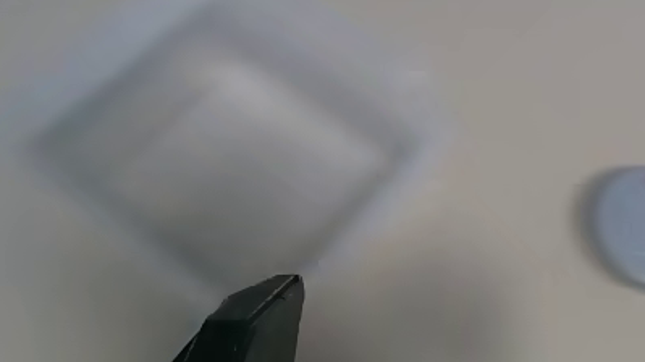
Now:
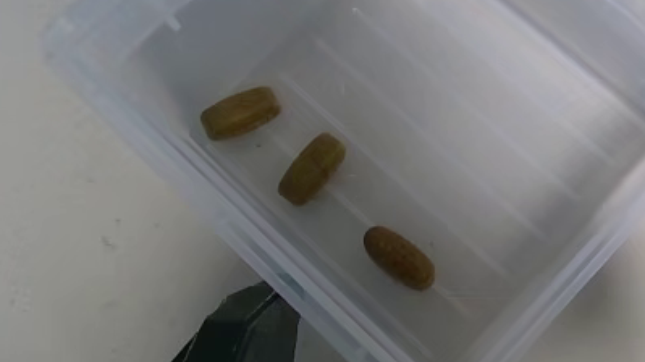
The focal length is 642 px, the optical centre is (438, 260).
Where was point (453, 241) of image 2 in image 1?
[282, 269]
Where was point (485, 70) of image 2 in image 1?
[302, 153]
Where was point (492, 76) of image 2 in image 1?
[307, 157]
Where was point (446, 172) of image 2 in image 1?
[276, 223]
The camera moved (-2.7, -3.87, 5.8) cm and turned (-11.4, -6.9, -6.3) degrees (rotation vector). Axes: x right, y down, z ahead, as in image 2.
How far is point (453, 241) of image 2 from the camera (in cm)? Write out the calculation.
Match in image 1: (282, 269)
Lens distortion: small
With the camera's turn undone = (282, 269) rotated by (11.4, 6.9, 6.3) degrees = (367, 128)
Disparity in y = 128 - 241 = -113 px
Pixels from centre = 128 - 260 = -132 px
Depth = (focal length × move down - pixels from centre × move ahead) / disparity = (642 × (-3.87) - (-132) × 5.8) / (-113) = (-2484.54 - (-765.6)) / (-113) = -1718.94 / (-113) = 15.2 cm
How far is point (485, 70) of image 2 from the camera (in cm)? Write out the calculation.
Match in image 1: (302, 153)
Lens distortion: small
With the camera's turn undone = (302, 153) rotated by (11.4, 6.9, 6.3) degrees = (396, 8)
Disparity in x = 396 - 485 = -89 px
Pixels from centre = 396 - 438 = -42 px
Depth = (focal length × move right - pixels from centre × move ahead) / disparity = (642 × (-2.7) - (-42) × 5.8) / (-89) = (-1733.4 - (-243.6)) / (-89) = -1489.8 / (-89) = 16.7 cm
